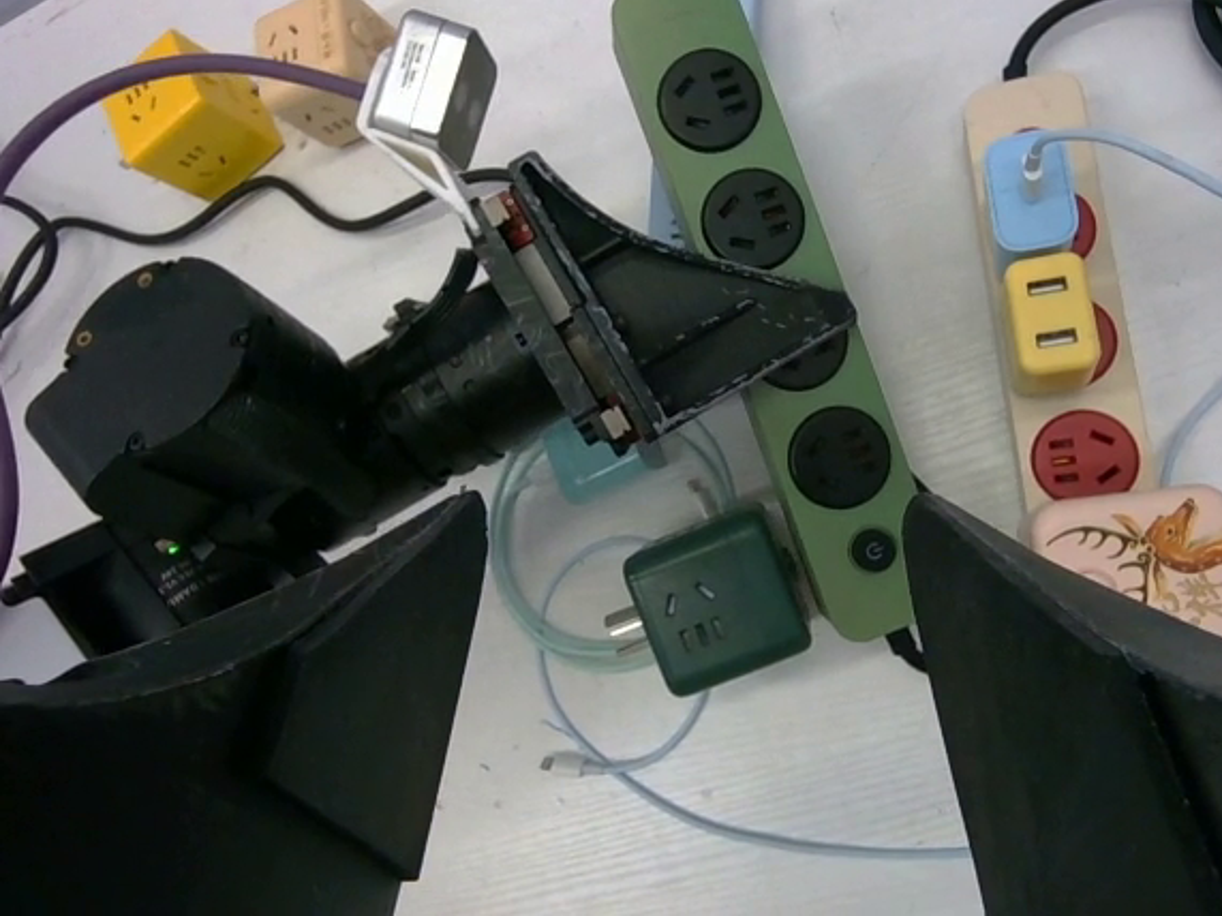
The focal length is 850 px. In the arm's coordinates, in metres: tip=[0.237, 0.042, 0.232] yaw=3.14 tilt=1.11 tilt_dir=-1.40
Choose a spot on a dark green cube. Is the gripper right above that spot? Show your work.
Dark green cube: at (715, 602)
Spot straight below the gripper: (847, 553)
Error right in the image: about -0.050 m
Error up in the image: about -0.017 m
Image right, in the arm's axes = (cos(yaw), sin(yaw)) = (cos(3.14), sin(3.14)) = (-1.000, 0.002)
Image up, in the arm's axes = (-sin(yaw), cos(yaw)) = (-0.002, -1.000)
Move = error right * image right + error up * image up = -0.050 * (-1.000, 0.002) + (-0.017) * (-0.002, -1.000) = (0.050, 0.017) m
Target = tip + move = (0.237, 0.042) + (0.050, 0.017) = (0.287, 0.059) m
Distance to move = sqrt(0.050^2 + 0.017^2) = 0.053 m
Lined up (within 0.02 m)? 0.053 >= 0.02, so no
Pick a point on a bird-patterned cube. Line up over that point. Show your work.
Bird-patterned cube: at (1135, 553)
Spot straight below the gripper: (847, 553)
Error right in the image: about 0.089 m
Error up in the image: about -0.002 m
Image right, in the arm's axes = (cos(yaw), sin(yaw)) = (cos(3.14), sin(3.14)) = (-1.000, 0.002)
Image up, in the arm's axes = (-sin(yaw), cos(yaw)) = (-0.002, -1.000)
Move = error right * image right + error up * image up = 0.089 * (-1.000, 0.002) + (-0.002) * (-0.002, -1.000) = (-0.089, 0.002) m
Target = tip + move = (0.237, 0.042) + (-0.089, 0.002) = (0.148, 0.044) m
Distance to move = sqrt((-0.089)^2 + 0.002^2) = 0.089 m
Lined up before moving (within 0.02 m)? 0.089 >= 0.02, so no
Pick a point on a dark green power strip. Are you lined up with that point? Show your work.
Dark green power strip: at (750, 253)
Spot straight below the gripper: (847, 553)
Error right in the image: about -0.024 m
Error up in the image: about 0.102 m
Image right, in the arm's axes = (cos(yaw), sin(yaw)) = (cos(3.14), sin(3.14)) = (-1.000, 0.002)
Image up, in the arm's axes = (-sin(yaw), cos(yaw)) = (-0.002, -1.000)
Move = error right * image right + error up * image up = -0.024 * (-1.000, 0.002) + 0.102 * (-0.002, -1.000) = (0.024, -0.102) m
Target = tip + move = (0.237, 0.042) + (0.024, -0.102) = (0.261, -0.060) m
Distance to move = sqrt(0.024^2 + (-0.102)^2) = 0.105 m
Lined up (within 0.02 m)? 0.105 >= 0.02, so no
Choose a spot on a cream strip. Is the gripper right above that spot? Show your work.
Cream strip: at (1058, 403)
Spot straight below the gripper: (847, 553)
Error right in the image: about 0.075 m
Error up in the image: about 0.056 m
Image right, in the arm's axes = (cos(yaw), sin(yaw)) = (cos(3.14), sin(3.14)) = (-1.000, 0.002)
Image up, in the arm's axes = (-sin(yaw), cos(yaw)) = (-0.002, -1.000)
Move = error right * image right + error up * image up = 0.075 * (-1.000, 0.002) + 0.056 * (-0.002, -1.000) = (-0.075, -0.056) m
Target = tip + move = (0.237, 0.042) + (-0.075, -0.056) = (0.162, -0.014) m
Distance to move = sqrt((-0.075)^2 + (-0.056)^2) = 0.094 m
Lined up (within 0.02 m)? 0.094 >= 0.02, so no
